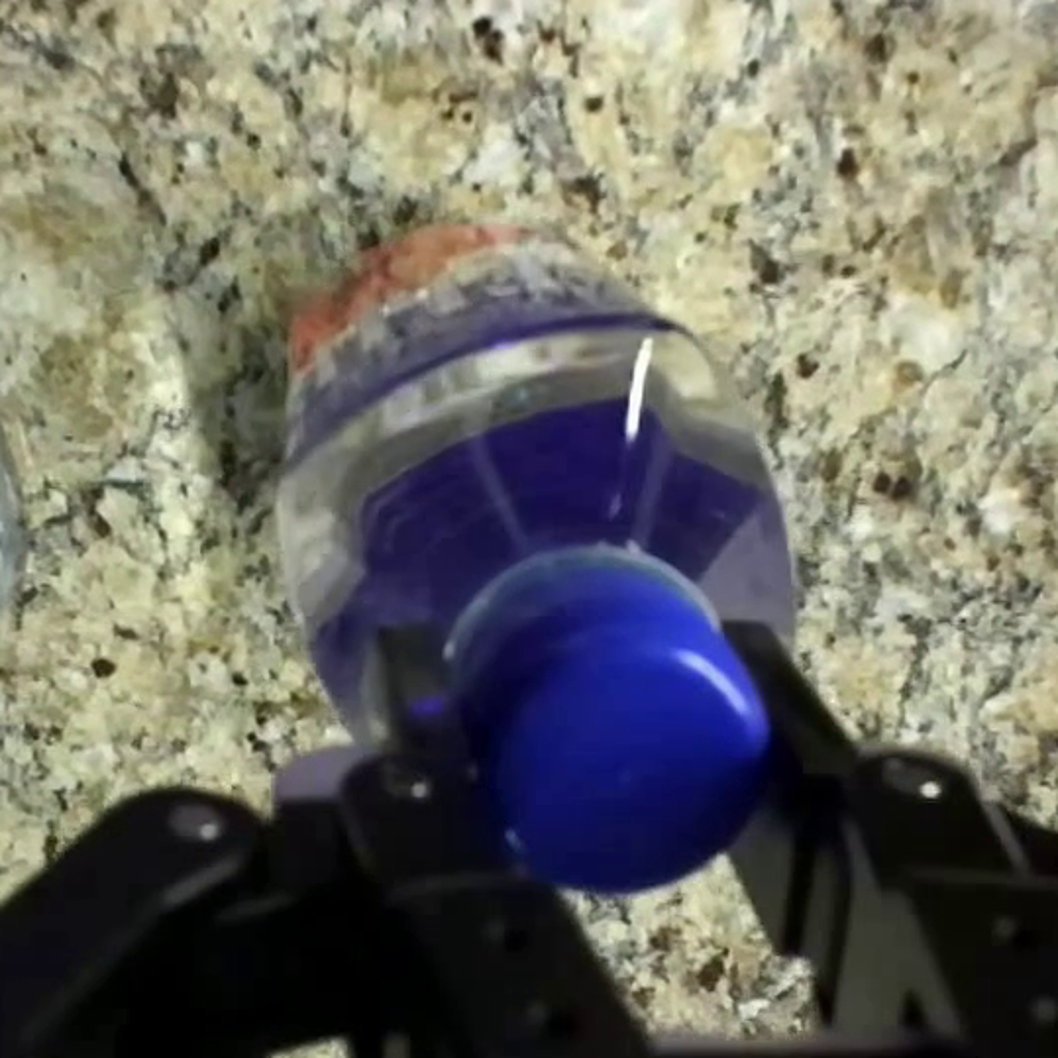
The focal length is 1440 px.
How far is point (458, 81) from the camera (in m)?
0.30
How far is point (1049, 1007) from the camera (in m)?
0.09
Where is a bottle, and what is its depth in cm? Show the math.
Pixel: (529, 499)
Edges: (283, 558), (790, 558)
Span in pixels = 790 - 283 = 507 px
Physical span ≈ 6.8 cm
Depth = focal length · physical span / span in pixels = 1440 · 6.8 / 507 = 19.3 cm
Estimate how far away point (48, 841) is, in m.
0.35
